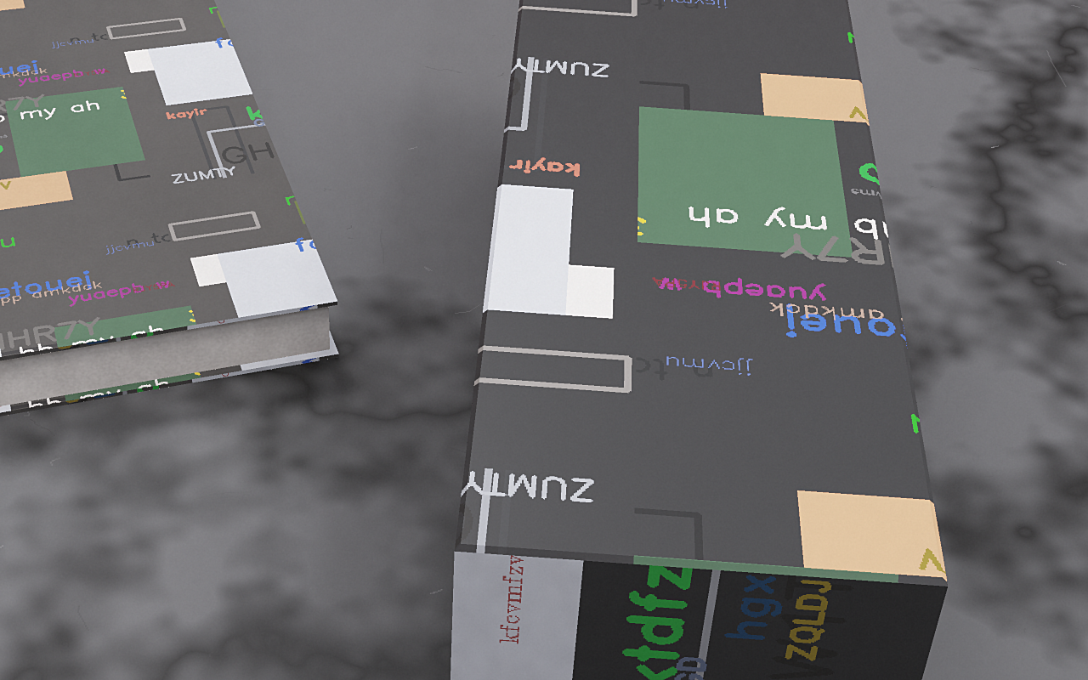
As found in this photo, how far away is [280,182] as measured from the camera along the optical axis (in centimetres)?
42.2

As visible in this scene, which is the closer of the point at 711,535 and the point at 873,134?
the point at 711,535

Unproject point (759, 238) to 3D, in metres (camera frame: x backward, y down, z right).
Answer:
(-0.317, -0.018, 0.038)

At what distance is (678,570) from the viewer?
256 millimetres

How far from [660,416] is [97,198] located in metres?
0.185

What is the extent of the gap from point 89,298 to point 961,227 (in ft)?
0.692

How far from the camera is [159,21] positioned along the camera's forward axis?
476 millimetres

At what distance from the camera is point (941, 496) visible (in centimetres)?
37.5

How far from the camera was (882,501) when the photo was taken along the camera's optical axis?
0.268m

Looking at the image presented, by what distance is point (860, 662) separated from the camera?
26.7 centimetres

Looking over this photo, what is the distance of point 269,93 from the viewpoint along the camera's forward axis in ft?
1.579

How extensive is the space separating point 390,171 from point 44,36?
3.84 inches

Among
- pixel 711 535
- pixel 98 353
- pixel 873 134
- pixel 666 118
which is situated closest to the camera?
pixel 711 535

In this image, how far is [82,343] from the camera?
14.72 inches

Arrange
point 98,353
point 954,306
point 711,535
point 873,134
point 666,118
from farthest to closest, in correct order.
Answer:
point 873,134
point 954,306
point 98,353
point 666,118
point 711,535

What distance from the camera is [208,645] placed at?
33.3cm

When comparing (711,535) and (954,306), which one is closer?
(711,535)

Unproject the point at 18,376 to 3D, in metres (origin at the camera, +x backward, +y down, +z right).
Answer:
(-0.376, 0.008, -0.109)

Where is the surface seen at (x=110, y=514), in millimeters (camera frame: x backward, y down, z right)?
(-358, 34, -85)

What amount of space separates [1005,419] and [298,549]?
0.155 metres

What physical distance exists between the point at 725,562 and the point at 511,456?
0.120 feet

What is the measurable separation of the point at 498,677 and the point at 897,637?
5.9 cm

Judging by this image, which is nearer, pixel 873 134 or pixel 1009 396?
pixel 1009 396
